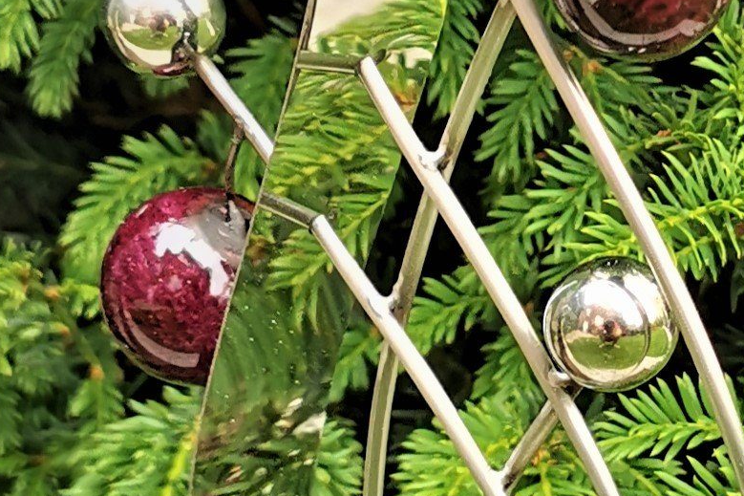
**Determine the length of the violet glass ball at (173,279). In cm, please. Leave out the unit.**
6.2

